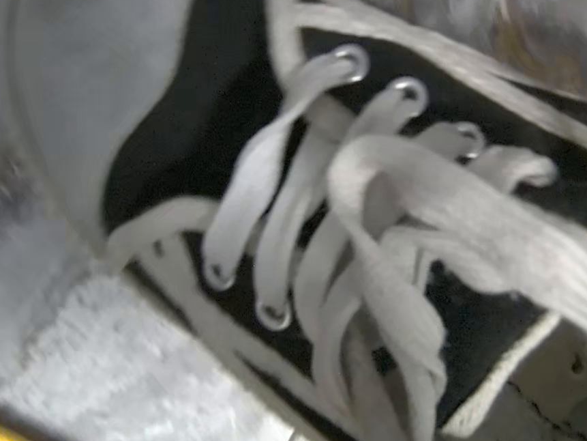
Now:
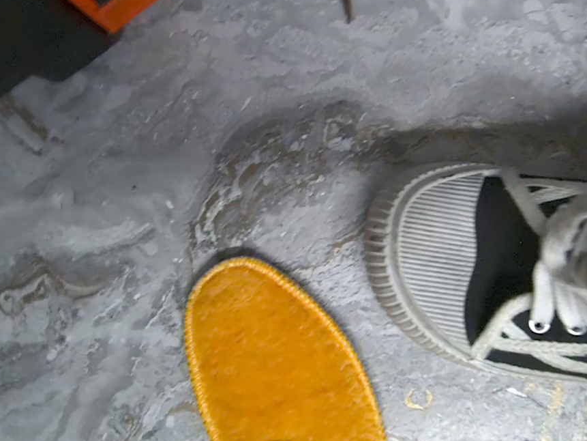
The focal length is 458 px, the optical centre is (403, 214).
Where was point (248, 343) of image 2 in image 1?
out of view
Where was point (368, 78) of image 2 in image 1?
out of view
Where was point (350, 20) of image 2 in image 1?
out of view
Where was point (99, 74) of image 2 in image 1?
out of view
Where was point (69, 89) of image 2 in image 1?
out of view
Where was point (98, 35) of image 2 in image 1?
out of view
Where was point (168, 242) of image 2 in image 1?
out of view
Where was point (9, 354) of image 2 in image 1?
out of view
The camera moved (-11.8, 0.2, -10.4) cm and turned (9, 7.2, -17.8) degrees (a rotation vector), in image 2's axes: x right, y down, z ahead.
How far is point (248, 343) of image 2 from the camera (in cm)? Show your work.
In image 1: out of view, so can't triangulate
Estimated depth ≈ 22.1 cm
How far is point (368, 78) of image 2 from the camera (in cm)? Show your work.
In image 1: out of view, so can't triangulate
Estimated depth ≈ 23.9 cm
